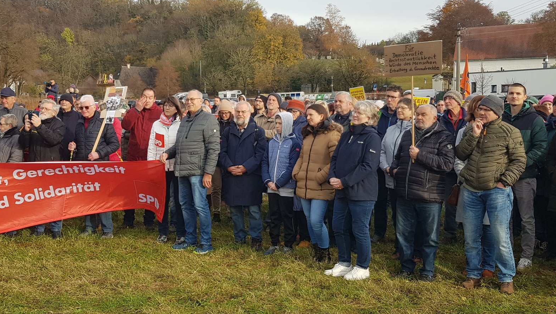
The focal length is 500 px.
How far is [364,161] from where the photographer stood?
18.2 feet

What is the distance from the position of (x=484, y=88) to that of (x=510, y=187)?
53155 mm

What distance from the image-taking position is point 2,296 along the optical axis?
515 centimetres

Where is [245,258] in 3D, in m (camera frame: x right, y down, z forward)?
(-0.43, 1.31, 6.55)

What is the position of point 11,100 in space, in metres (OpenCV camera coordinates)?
(-5.26, -1.12, 9.93)

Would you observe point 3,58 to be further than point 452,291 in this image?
Yes

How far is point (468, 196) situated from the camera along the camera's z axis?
5467mm

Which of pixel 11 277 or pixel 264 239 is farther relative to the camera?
pixel 264 239

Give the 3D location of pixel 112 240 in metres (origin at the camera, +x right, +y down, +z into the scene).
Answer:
(-2.43, 1.23, 7.43)

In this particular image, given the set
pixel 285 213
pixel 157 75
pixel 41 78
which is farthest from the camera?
pixel 157 75

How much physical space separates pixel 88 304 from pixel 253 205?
2656mm

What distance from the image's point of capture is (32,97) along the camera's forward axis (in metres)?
36.1

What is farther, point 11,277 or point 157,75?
point 157,75

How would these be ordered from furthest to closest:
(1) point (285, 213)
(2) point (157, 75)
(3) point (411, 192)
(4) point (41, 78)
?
1. (2) point (157, 75)
2. (4) point (41, 78)
3. (1) point (285, 213)
4. (3) point (411, 192)

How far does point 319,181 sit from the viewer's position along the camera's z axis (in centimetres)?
598

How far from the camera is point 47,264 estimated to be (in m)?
6.16

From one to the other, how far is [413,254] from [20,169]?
5487 mm

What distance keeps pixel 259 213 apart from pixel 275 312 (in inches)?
96.3

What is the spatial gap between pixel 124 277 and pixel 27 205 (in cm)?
254

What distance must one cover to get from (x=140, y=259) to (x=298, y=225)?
2.24 meters

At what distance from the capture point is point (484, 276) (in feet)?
18.9

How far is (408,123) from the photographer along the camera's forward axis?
21.4 feet

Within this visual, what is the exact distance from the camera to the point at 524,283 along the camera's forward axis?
5.48m
